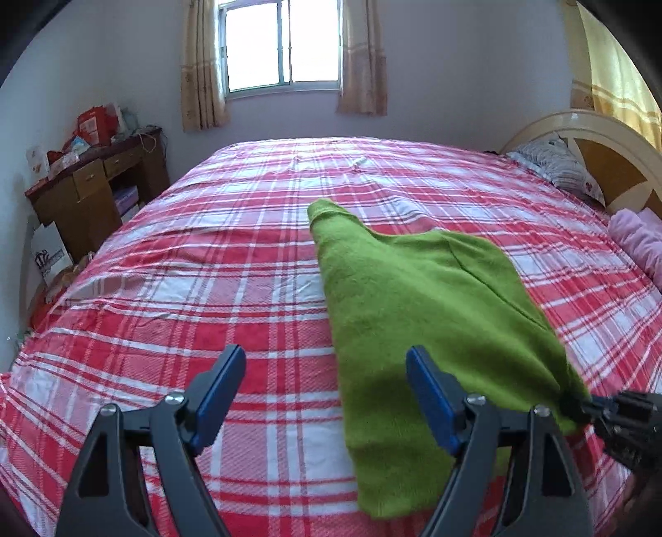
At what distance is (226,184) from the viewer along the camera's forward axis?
546 mm

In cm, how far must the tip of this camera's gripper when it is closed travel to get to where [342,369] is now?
4.7

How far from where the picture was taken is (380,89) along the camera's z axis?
1.500m

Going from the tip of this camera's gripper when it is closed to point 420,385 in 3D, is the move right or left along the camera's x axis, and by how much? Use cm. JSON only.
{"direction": "right", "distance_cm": 4.1}

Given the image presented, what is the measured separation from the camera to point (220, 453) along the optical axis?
131 mm

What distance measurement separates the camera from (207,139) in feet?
5.618

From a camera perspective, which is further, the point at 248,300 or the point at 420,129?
the point at 420,129

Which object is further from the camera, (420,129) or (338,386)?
(420,129)

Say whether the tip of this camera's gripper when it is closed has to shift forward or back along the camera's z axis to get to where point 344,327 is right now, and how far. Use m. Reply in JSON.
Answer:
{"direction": "forward", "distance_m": 0.058}

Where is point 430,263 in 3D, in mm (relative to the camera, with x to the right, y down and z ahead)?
(117, -20, 261)

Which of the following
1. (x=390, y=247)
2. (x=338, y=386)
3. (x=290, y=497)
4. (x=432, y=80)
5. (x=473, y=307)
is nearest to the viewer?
(x=290, y=497)

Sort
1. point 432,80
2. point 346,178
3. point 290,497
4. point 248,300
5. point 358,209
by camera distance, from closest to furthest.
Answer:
point 290,497, point 248,300, point 358,209, point 346,178, point 432,80

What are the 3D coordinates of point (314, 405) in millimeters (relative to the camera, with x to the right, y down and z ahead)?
(-7, 88, 164)

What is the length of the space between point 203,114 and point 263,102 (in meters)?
0.489

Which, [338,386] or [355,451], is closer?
[355,451]

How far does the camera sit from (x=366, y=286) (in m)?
0.210

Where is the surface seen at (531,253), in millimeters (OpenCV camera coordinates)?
(352, -47, 321)

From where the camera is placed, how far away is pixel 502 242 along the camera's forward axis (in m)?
0.344

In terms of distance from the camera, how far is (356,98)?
1557 millimetres

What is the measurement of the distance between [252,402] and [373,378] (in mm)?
88

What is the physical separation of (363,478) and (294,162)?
754 millimetres

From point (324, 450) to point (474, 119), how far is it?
2.562 metres

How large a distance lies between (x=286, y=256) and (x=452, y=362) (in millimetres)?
221

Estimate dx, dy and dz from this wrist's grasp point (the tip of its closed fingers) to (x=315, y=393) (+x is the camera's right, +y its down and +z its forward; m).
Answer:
(-0.006, 0.047, 0.041)

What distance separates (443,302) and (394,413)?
4.01 inches

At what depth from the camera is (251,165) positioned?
684 millimetres

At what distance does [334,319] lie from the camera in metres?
0.202
